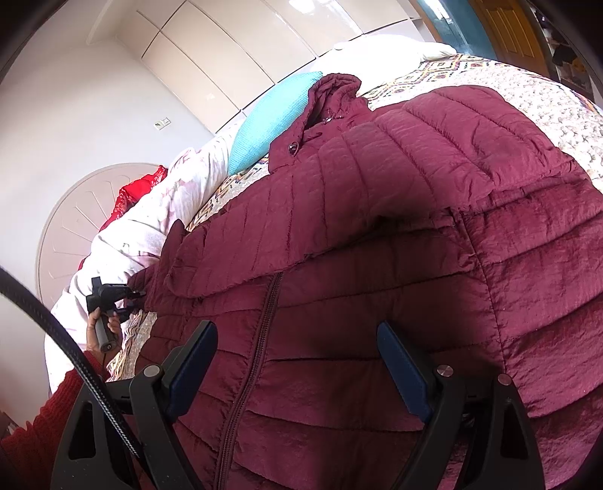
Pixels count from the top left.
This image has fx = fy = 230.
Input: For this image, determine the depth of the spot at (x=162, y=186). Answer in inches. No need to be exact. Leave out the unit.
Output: 30
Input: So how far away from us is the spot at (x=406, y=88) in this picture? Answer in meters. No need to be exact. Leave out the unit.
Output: 0.40
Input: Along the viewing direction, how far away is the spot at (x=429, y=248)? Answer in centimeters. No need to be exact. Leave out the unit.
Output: 12
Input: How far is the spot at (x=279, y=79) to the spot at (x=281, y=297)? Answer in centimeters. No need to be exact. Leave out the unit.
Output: 203
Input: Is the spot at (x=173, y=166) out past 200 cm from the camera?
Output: no
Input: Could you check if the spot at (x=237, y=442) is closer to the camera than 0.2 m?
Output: yes
